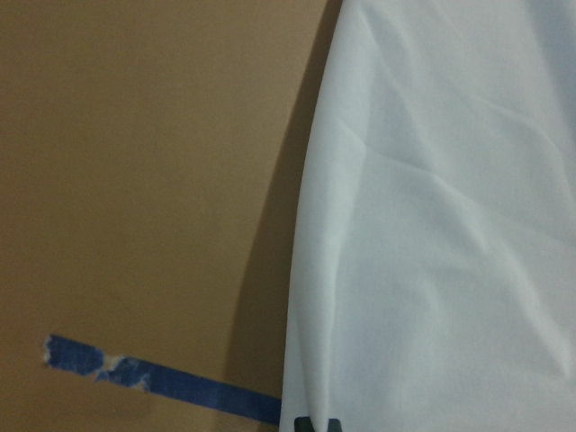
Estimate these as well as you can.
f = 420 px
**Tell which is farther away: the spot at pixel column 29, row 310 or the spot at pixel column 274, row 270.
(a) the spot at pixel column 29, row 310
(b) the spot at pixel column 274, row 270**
b

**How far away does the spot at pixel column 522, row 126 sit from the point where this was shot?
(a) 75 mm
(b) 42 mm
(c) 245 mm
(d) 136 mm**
c

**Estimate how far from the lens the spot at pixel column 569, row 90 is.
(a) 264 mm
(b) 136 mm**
a

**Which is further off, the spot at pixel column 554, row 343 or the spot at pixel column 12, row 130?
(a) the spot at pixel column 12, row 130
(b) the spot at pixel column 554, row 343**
b

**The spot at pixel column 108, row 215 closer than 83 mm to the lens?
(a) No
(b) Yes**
a

